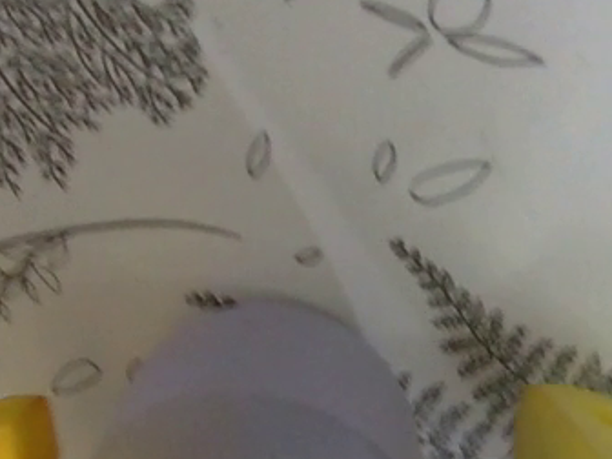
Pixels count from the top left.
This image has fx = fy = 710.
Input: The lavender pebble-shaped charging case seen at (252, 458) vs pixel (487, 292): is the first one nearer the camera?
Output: yes
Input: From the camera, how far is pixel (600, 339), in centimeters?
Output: Roughly 9 cm from the viewpoint.
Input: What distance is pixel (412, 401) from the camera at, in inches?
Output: It's about 4 in away.
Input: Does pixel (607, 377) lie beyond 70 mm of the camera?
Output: yes
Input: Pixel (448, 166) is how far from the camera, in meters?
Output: The camera is 0.09 m from pixel (448, 166).
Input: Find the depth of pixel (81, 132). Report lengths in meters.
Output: Around 0.09 m.
